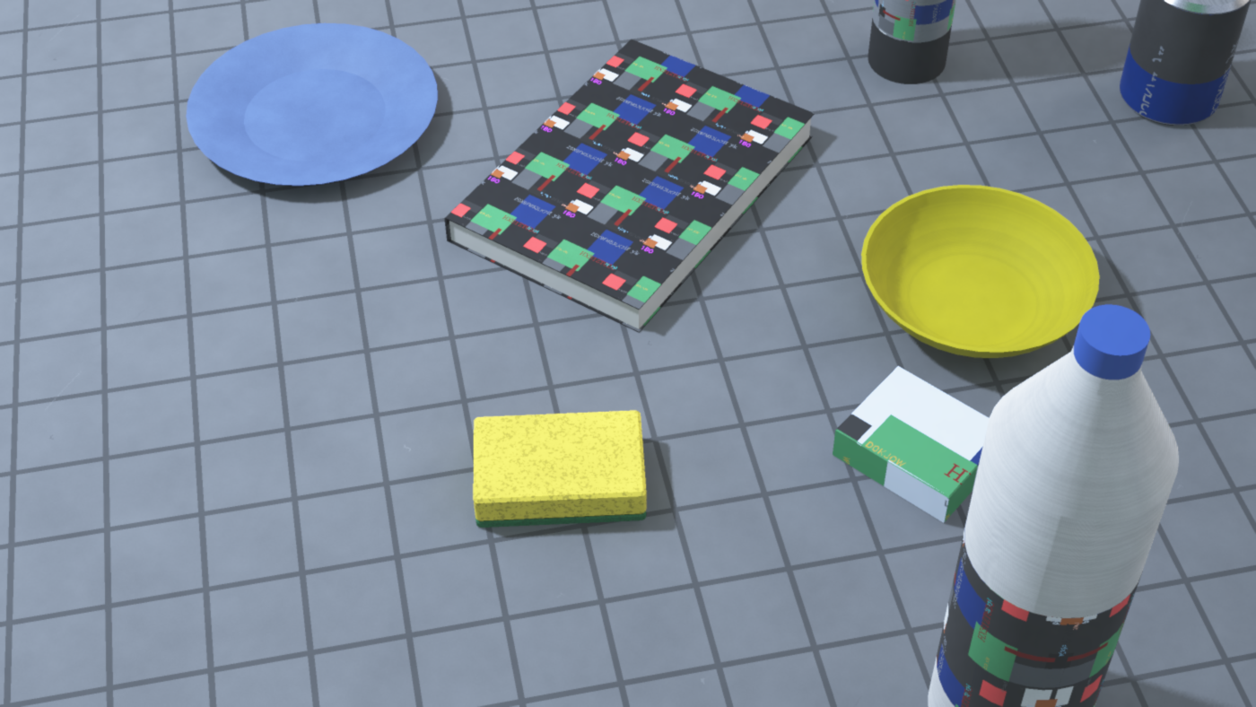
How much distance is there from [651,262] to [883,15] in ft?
0.94

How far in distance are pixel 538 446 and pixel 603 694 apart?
0.544ft

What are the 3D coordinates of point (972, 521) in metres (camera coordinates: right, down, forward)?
(0.167, 0.082, 0.875)

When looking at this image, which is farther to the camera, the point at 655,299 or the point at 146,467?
the point at 655,299

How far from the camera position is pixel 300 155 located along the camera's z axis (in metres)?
1.32

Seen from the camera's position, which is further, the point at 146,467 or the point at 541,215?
the point at 541,215

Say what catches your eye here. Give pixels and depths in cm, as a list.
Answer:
- bowl (980,270): 123.4 cm
- plate (311,104): 135.6 cm

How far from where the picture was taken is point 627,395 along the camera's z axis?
116.6cm

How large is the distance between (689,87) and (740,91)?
0.125ft

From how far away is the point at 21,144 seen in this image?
1.33 metres

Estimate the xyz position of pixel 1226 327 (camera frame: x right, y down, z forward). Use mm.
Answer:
(399, -17, 1202)

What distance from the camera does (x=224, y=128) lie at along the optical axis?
1.33 metres

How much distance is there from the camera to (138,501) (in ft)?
3.65

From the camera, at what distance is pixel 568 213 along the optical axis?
124.7cm

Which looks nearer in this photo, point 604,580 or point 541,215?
point 604,580

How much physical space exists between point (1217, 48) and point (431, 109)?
1.861ft

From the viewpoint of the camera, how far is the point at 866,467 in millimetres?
1115

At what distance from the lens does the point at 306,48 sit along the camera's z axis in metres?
1.39
